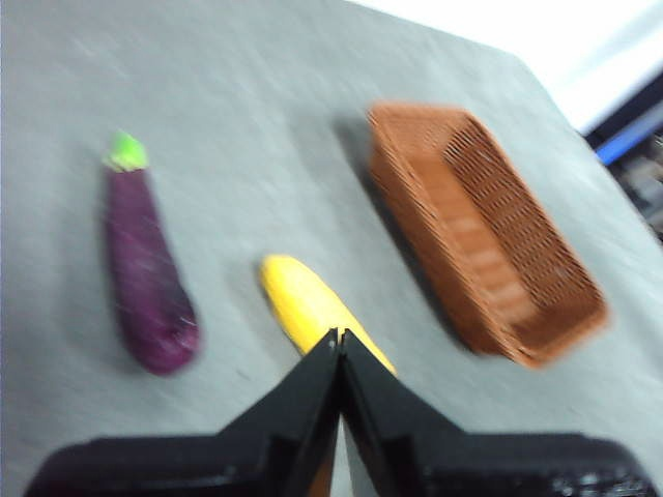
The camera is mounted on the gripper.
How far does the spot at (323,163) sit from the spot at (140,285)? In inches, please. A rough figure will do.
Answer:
~10 in
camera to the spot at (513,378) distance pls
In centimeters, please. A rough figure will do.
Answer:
Roughly 45 cm from the viewpoint.
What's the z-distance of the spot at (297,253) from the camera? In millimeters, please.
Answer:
Its depth is about 394 mm.
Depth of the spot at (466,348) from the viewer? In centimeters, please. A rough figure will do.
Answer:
Approximately 44 cm.
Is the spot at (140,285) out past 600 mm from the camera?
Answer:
Nope
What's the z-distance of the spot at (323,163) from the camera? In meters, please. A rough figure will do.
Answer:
Around 0.48 m.
